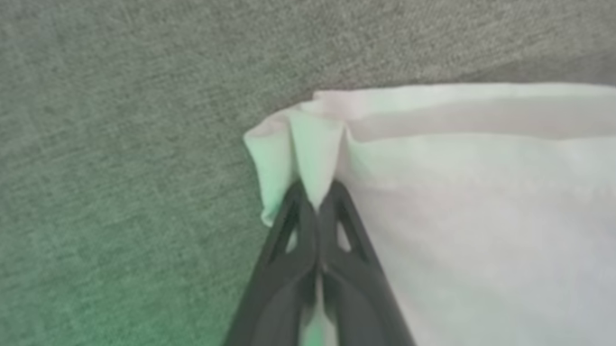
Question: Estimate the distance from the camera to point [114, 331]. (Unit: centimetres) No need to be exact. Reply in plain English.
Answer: The distance between the camera and point [114, 331] comes out to 11 centimetres.

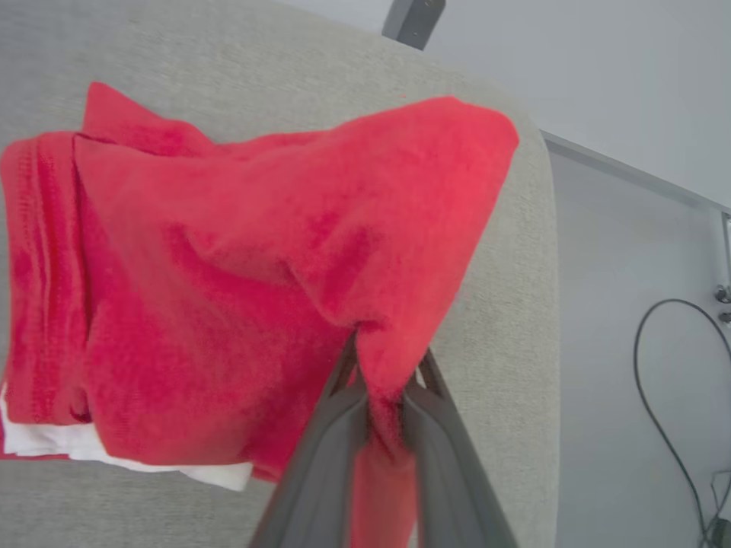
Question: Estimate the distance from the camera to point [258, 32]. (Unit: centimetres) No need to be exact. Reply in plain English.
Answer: The distance between the camera and point [258, 32] comes out to 30 centimetres.

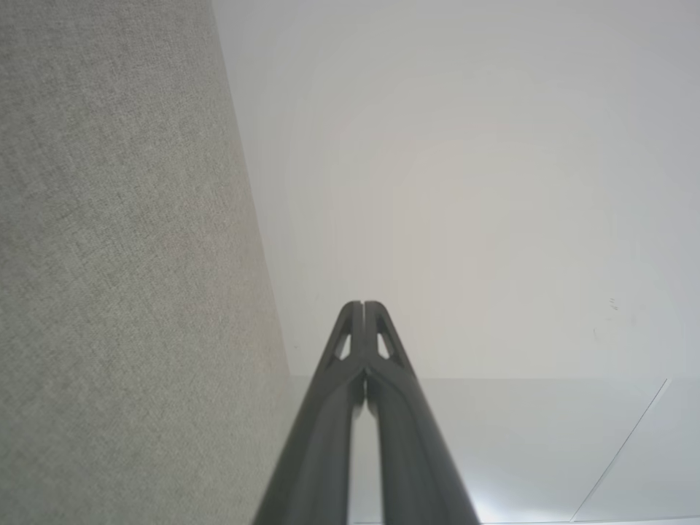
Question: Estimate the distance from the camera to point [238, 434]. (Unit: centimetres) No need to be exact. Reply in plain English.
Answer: The distance between the camera and point [238, 434] comes out to 32 centimetres.

